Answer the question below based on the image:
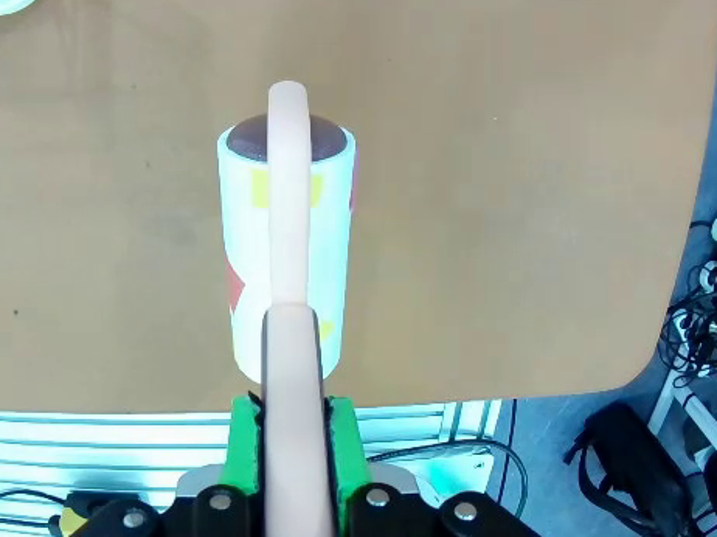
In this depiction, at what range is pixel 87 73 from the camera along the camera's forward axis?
26.4 cm

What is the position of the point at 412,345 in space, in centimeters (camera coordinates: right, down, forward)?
(3.5, 5.0, 36.2)

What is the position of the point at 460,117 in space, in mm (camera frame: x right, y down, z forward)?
(57, -84, 304)

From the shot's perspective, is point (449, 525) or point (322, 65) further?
point (322, 65)

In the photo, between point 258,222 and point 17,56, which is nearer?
point 258,222

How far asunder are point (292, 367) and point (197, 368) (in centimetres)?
22.8

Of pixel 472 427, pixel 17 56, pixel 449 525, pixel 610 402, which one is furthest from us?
pixel 610 402

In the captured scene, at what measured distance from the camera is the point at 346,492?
10.7cm

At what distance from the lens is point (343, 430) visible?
12.9cm

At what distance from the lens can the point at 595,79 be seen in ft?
0.996

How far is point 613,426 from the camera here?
66.79 inches

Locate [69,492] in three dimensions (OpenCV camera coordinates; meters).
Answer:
(-0.296, 0.231, 0.493)

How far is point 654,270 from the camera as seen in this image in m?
0.367

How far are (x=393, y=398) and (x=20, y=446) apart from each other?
37.6cm

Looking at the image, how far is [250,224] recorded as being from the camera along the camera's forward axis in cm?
17.3

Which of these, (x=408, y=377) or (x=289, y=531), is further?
(x=408, y=377)

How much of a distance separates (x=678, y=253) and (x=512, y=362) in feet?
0.484

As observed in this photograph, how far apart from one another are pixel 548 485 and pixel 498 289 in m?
1.787

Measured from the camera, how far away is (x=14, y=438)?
46.0 centimetres

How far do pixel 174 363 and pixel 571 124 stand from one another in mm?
288

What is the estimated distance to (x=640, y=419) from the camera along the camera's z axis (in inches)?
66.48

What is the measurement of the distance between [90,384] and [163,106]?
19.2 centimetres

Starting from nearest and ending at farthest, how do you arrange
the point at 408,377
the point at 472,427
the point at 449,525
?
the point at 449,525, the point at 408,377, the point at 472,427
